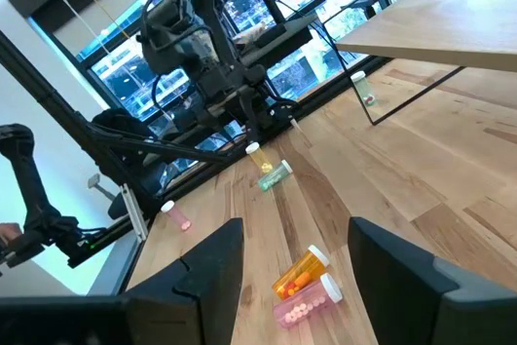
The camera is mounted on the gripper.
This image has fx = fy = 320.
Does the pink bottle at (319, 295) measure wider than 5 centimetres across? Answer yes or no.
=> no
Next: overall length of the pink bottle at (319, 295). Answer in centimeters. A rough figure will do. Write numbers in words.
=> seven centimetres
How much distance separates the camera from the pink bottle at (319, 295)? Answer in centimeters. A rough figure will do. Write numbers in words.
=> thirty centimetres
